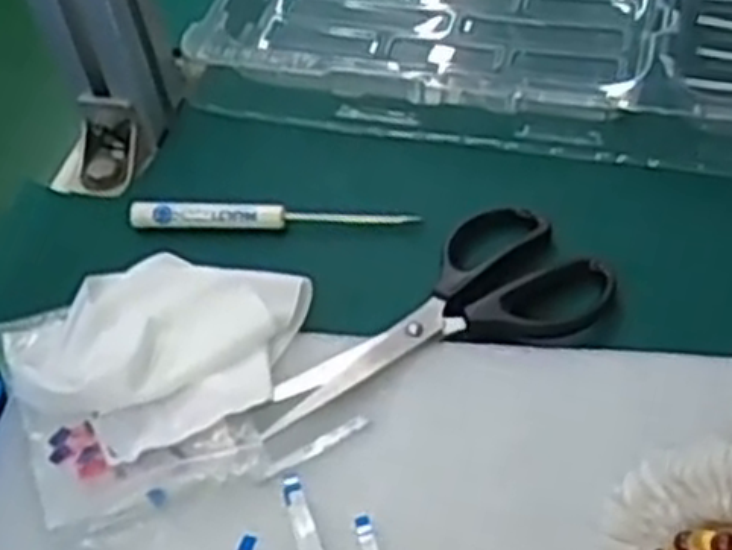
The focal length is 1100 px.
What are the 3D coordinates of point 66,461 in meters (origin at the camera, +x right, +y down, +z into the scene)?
(-0.110, 0.069, 0.424)

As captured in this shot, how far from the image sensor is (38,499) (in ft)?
1.359

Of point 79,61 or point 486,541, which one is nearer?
point 486,541

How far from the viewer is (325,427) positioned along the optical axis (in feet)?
1.386

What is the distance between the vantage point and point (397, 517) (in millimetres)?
393

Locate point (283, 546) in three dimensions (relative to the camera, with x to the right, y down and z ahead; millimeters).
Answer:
(-29, 96, 392)

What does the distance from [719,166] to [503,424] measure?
0.183 meters

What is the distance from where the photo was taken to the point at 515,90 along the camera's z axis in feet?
1.831

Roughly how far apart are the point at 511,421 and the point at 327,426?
7.0 centimetres

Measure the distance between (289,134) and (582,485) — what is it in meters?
0.257

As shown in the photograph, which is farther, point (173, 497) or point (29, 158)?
point (29, 158)

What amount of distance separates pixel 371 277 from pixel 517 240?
0.216 feet

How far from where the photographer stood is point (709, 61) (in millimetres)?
554

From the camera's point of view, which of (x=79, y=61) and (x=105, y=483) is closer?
(x=105, y=483)

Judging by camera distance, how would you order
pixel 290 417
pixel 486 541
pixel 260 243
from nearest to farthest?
pixel 486 541 → pixel 290 417 → pixel 260 243

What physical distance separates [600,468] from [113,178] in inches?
11.39

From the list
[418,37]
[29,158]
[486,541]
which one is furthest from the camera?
[29,158]

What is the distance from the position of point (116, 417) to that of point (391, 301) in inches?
4.67

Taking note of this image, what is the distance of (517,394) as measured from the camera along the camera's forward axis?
1.392 feet

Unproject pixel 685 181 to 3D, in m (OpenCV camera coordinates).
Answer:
(0.153, -0.045, 0.514)

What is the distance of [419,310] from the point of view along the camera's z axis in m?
0.456

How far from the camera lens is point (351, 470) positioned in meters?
0.409

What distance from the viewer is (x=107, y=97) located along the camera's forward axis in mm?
547
